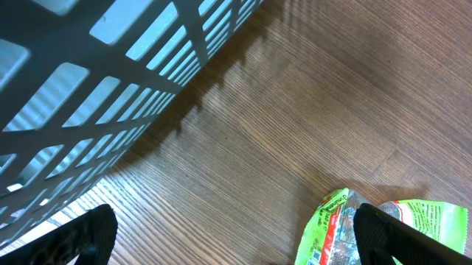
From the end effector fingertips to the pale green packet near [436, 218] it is 0.289m.
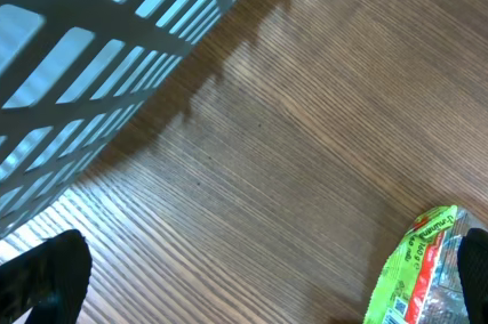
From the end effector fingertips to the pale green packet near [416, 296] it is 0.205m.
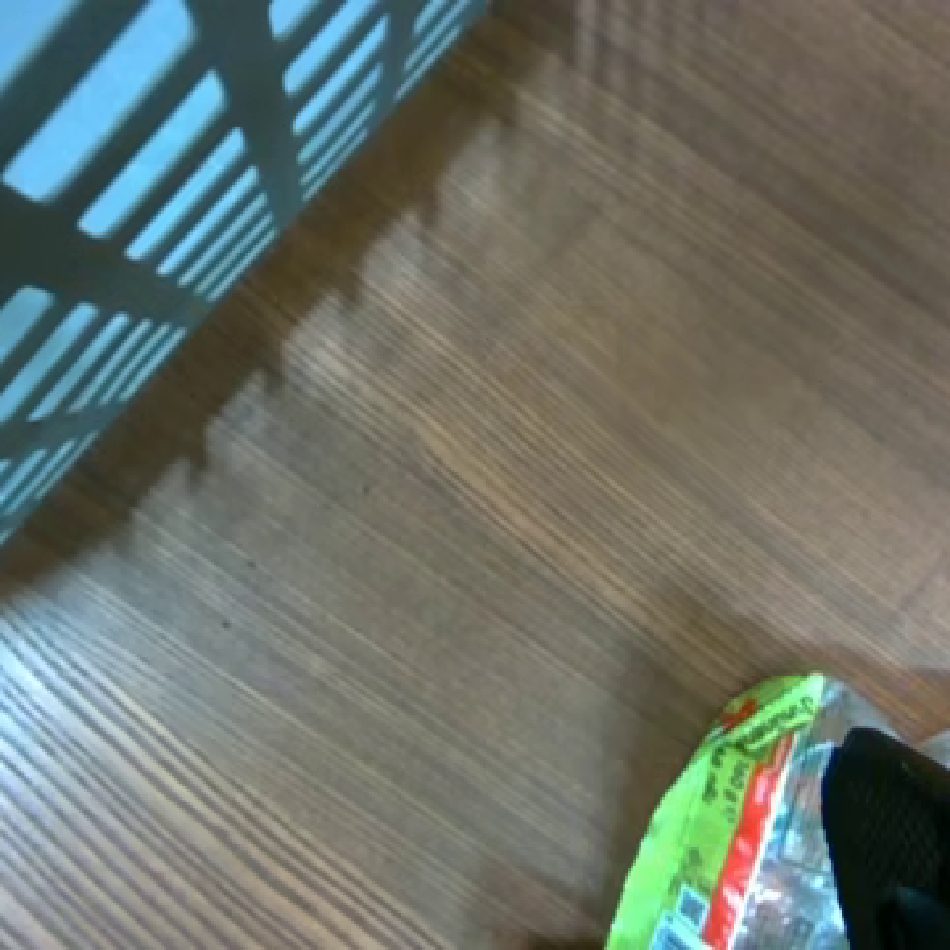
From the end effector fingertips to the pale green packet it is 0.208m.
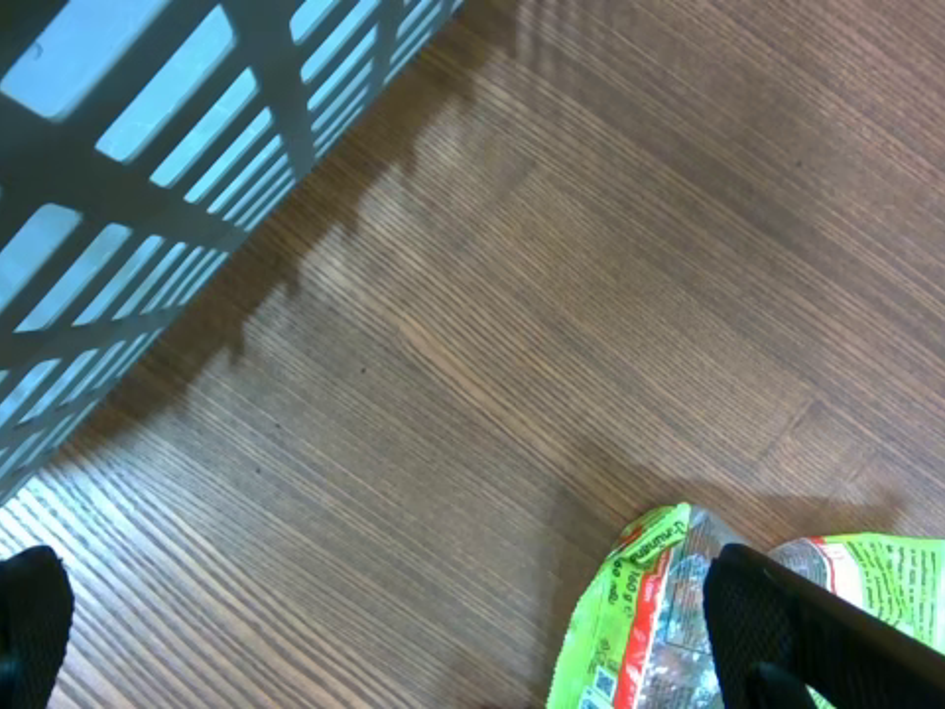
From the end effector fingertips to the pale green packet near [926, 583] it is 0.290m.
